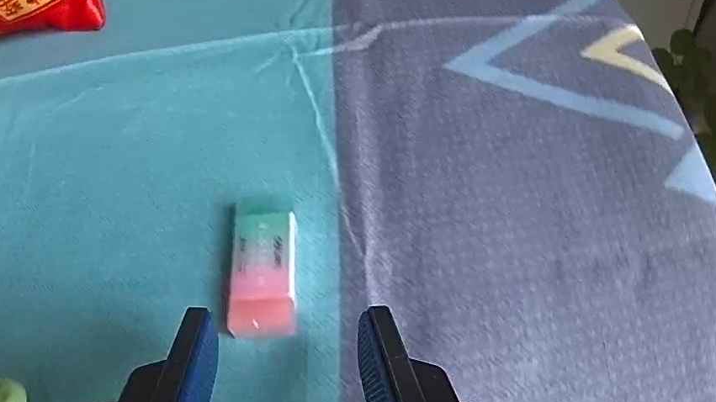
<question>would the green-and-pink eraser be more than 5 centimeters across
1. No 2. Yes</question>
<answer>1</answer>
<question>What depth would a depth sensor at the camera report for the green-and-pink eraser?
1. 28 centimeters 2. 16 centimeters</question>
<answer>2</answer>
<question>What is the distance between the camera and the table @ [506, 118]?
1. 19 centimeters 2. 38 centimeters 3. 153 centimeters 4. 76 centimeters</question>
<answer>1</answer>
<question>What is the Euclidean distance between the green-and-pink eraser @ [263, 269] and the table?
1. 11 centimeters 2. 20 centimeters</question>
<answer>1</answer>
